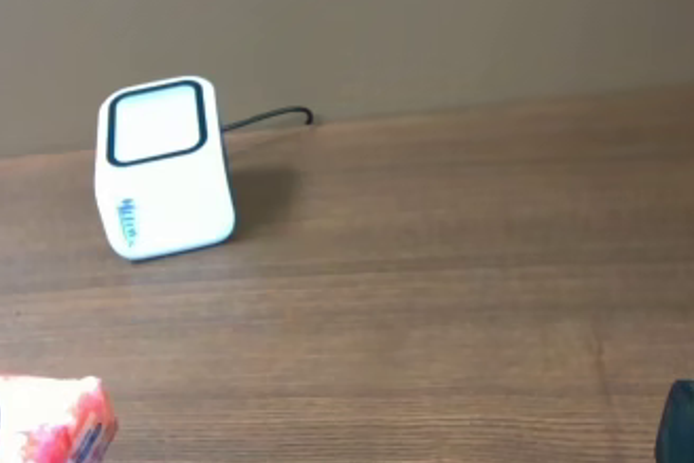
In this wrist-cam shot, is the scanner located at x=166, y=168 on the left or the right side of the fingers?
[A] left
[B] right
A
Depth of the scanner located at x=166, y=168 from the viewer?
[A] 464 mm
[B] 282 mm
A
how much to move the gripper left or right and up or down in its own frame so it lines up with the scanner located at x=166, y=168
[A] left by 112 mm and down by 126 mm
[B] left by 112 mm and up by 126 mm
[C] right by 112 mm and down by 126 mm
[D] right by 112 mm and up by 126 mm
A
